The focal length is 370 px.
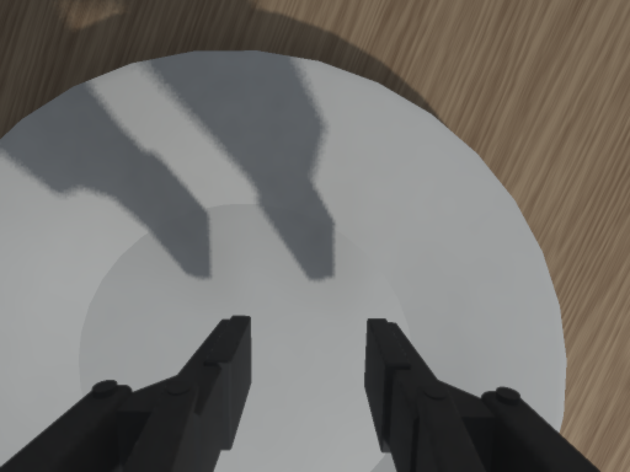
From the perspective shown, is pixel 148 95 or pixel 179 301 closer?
pixel 148 95

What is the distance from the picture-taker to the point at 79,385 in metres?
0.154

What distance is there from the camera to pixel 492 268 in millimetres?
137

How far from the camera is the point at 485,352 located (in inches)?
5.68

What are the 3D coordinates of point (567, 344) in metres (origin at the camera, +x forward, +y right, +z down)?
(0.158, 0.110, 0.047)

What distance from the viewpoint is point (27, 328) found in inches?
5.71

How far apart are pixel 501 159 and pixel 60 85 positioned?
0.591ft

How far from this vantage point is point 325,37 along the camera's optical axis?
5.70 inches

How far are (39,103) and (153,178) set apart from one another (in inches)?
2.26

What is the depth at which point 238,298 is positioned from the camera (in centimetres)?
15.1

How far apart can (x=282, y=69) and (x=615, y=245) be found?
154mm

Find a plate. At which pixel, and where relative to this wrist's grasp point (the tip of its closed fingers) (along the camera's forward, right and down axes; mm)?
(266,235), offset (26, -18, -39)

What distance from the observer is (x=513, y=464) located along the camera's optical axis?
6.6cm

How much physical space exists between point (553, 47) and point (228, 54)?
0.418 ft

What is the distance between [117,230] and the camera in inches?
5.70

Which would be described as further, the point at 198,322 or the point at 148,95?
the point at 198,322

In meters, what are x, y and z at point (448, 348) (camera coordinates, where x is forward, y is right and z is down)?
(0.149, 0.055, 0.046)
